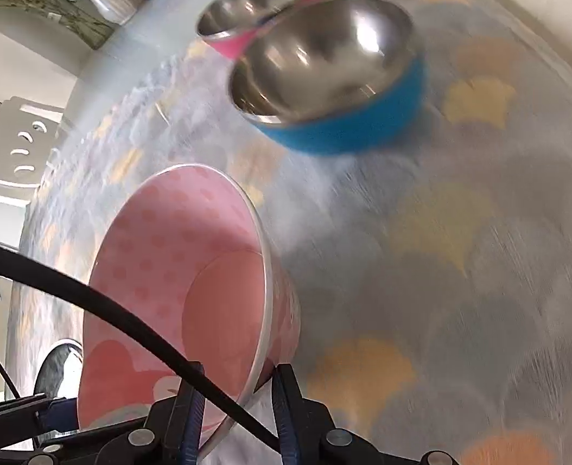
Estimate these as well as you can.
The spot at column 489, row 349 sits 134 mm from the camera.
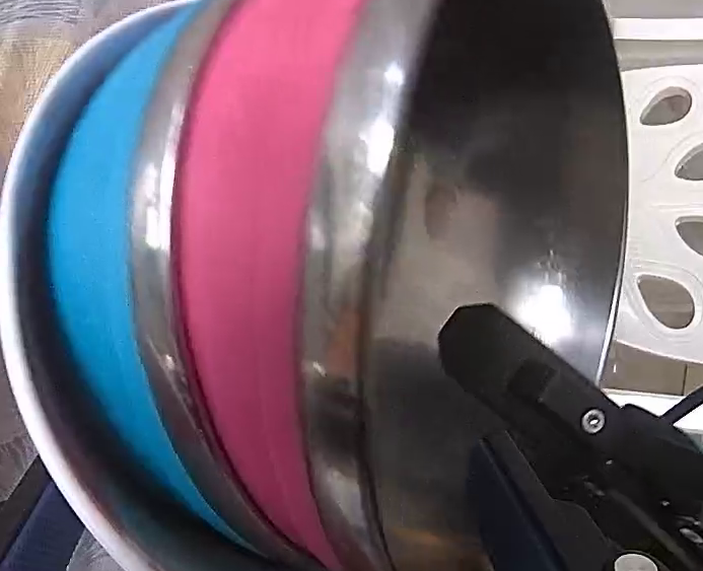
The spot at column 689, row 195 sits 440 mm from the camera.
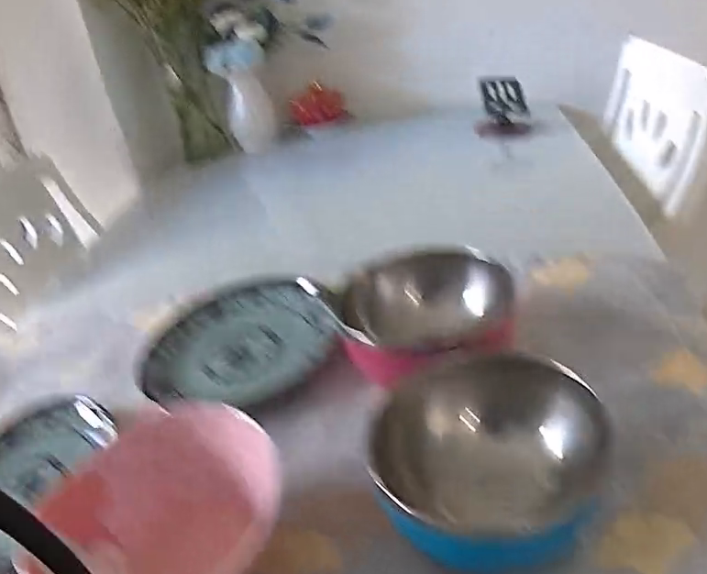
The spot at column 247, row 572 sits 236 mm from the camera.
